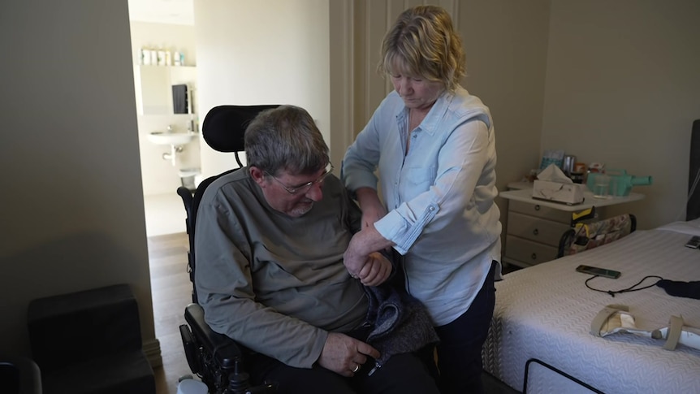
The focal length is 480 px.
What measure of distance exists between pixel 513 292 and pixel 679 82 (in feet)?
6.46

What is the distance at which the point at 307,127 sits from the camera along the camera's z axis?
114 cm

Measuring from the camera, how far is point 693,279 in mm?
1868

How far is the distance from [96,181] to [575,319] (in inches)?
72.1

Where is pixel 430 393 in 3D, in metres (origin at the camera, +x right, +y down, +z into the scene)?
(0.19, 0.46, 1.11)

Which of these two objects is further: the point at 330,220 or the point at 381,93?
the point at 381,93

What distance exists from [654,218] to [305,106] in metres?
2.27

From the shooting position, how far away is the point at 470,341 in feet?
4.18

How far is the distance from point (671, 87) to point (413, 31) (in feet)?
8.11

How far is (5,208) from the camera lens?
5.90 feet

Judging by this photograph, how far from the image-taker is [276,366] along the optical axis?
1118mm

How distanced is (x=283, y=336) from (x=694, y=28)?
2900mm

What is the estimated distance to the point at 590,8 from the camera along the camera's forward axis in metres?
3.13

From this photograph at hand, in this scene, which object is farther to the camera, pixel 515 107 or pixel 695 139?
pixel 515 107

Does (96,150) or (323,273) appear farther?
(96,150)

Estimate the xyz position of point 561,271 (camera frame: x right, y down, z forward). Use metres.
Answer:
(0.85, 0.30, 1.94)

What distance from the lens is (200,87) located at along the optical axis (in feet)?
14.0

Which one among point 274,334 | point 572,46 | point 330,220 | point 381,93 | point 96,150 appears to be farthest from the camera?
point 572,46

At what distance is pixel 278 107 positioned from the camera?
122 centimetres

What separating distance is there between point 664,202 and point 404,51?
2608mm

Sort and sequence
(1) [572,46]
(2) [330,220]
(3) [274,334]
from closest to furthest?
(3) [274,334], (2) [330,220], (1) [572,46]

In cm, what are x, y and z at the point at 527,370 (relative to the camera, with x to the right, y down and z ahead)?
(56, 55, 151)

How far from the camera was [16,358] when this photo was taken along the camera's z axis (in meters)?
1.13
